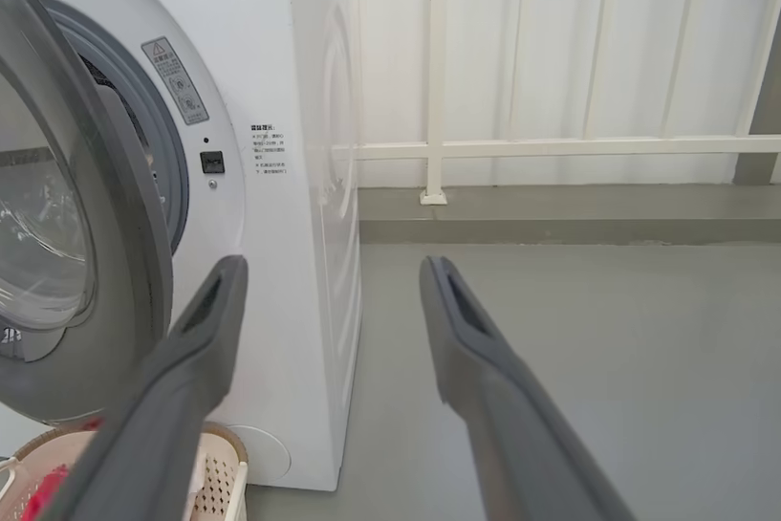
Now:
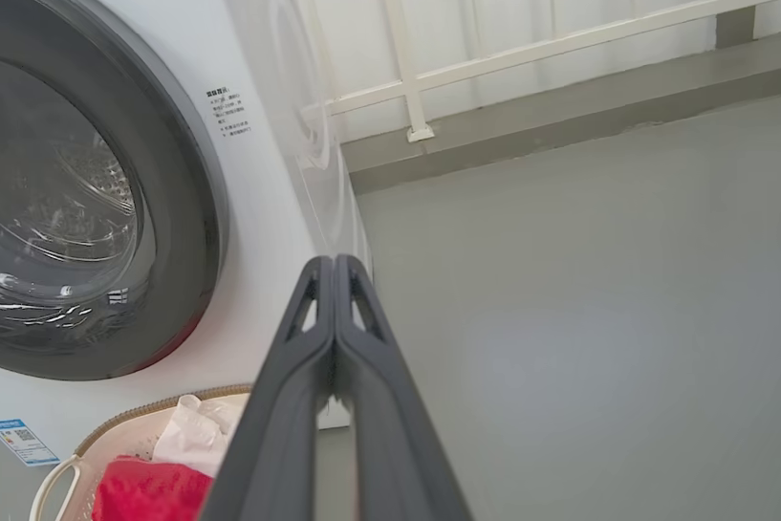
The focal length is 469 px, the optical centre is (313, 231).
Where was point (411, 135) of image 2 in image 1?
[424, 197]
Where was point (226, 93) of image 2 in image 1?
[270, 130]
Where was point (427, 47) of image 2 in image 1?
[459, 117]
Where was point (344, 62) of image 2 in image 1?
[375, 112]
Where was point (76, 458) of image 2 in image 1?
[15, 461]
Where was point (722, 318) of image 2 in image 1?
[701, 461]
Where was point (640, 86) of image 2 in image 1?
[655, 203]
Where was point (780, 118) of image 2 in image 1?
out of view
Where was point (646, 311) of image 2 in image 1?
[627, 435]
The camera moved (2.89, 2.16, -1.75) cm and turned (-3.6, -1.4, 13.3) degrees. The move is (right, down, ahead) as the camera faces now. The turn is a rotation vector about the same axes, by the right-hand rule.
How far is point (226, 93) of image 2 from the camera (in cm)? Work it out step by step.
Same point in image 1: (270, 130)
Lens distortion: small
Without the rotation = (270, 130) rotated by (3.6, 1.4, -13.3) degrees = (255, 111)
Shift in x = 255 - 226 = 29 px
Pixels from centre = 255 - 313 = -58 px
Depth = (focal length * move right - pixels from centre * move ahead) / shift = (469 * 2.89 - (-58) * (-1.75)) / 29 = (1355.41 - 101.5) / 29 = 1253.91 / 29 = 43.2 cm
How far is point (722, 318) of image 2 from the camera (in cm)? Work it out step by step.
Same point in image 1: (701, 461)
Lens distortion: too large to triangulate
Estimated depth ≈ 63.4 cm
